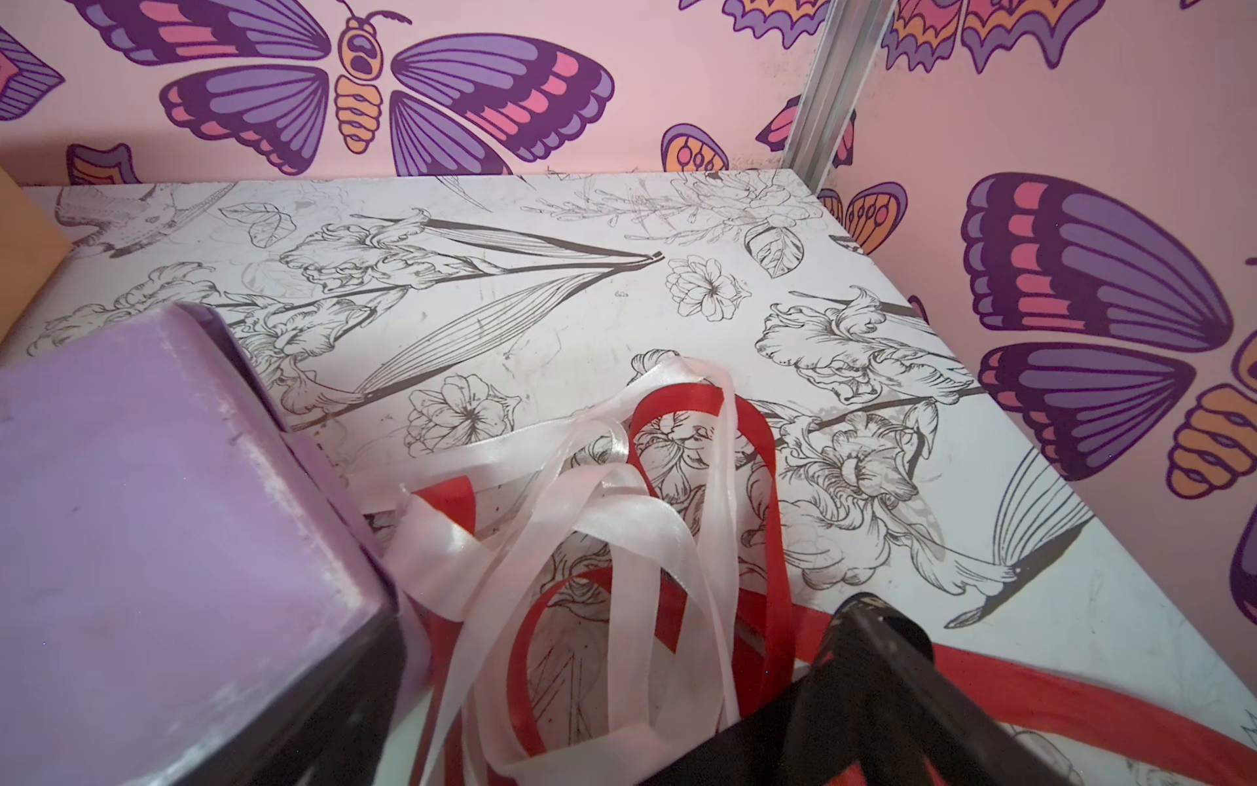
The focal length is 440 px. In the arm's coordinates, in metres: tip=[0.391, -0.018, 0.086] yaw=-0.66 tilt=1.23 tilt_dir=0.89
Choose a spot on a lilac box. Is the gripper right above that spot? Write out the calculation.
Lilac box: pixel (190, 577)
Spot straight below the gripper: (608, 698)
Gap right in the picture: about -0.091 m
Gap up in the picture: about 0.006 m
Picture right, in the arm's axes = (cos(yaw), sin(yaw)) = (cos(-0.66), sin(-0.66)) = (0.790, -0.613)
Picture up, in the arm's axes = (-sin(yaw), cos(yaw)) = (0.613, 0.790)
Move = gap right * picture right + gap up * picture up = -0.091 * (0.790, -0.613) + 0.006 * (0.613, 0.790) = (-0.068, 0.061) m
New position = tip + move = (0.391, -0.018) + (-0.068, 0.061) = (0.323, 0.043) m
Distance to move = sqrt((-0.068)^2 + 0.061^2) = 0.091 m
Lined up (within 0.02 m)? 0.091 >= 0.02, so no
